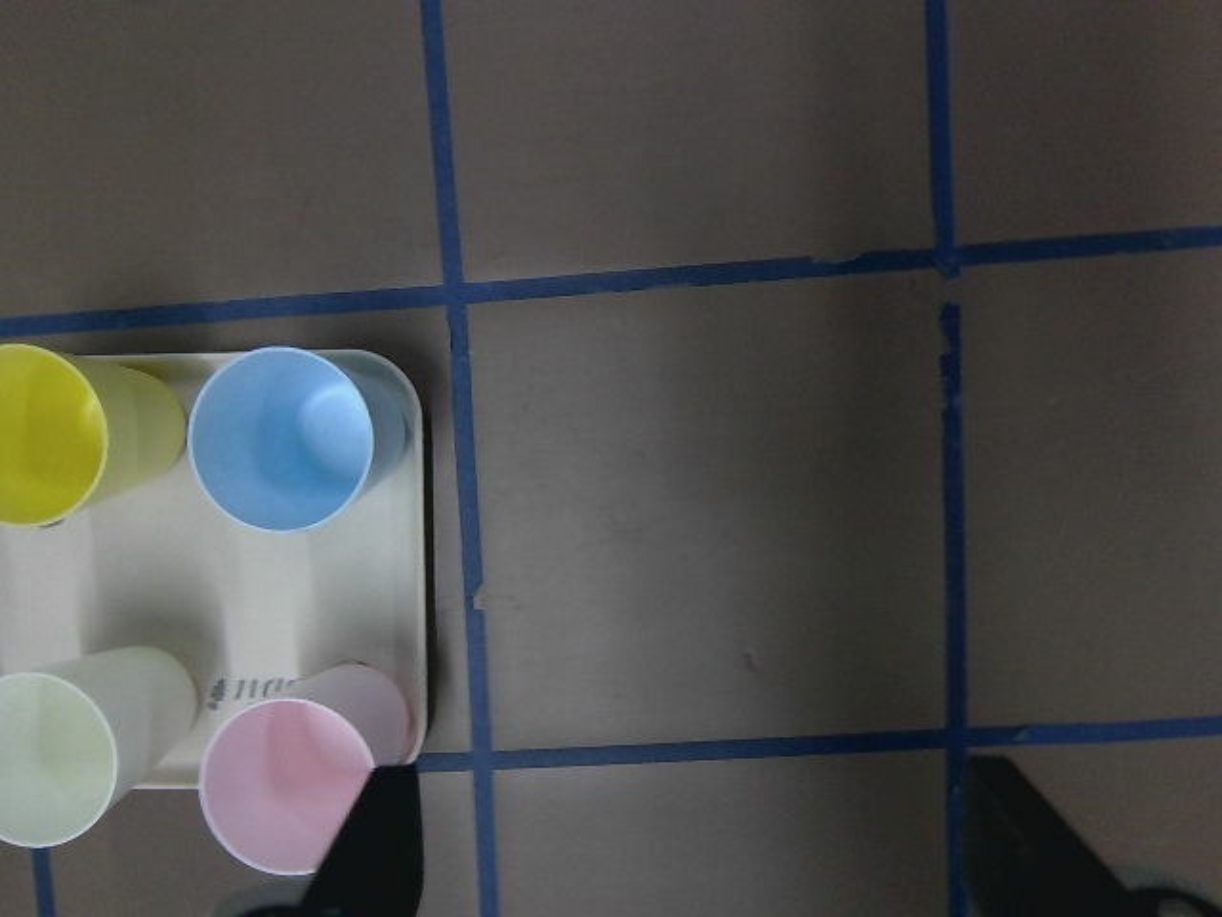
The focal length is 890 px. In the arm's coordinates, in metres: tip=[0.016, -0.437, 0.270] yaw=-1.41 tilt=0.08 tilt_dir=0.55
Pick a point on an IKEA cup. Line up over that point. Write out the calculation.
IKEA cup: pixel (90, 725)
Where the gripper would land: (663, 552)
Gap right in the picture ≈ -0.256 m
Gap up in the picture ≈ -0.064 m
Picture right, in the arm's axes = (cos(yaw), sin(yaw)) = (cos(-1.41), sin(-1.41)) = (0.160, -0.987)
Picture up, in the arm's axes = (-sin(yaw), cos(yaw)) = (0.987, 0.160)
Move = gap right × picture right + gap up × picture up = -0.256 × (0.160, -0.987) + (-0.064) × (0.987, 0.160) = (-0.104, 0.242) m
New position = tip + move = (0.016, -0.437) + (-0.104, 0.242) = (-0.088, -0.195) m
Length of the move = √((-0.104)² + 0.242²) = 0.263 m
Lined up before the move (within 0.02 m)? 0.263 ≥ 0.02, so no
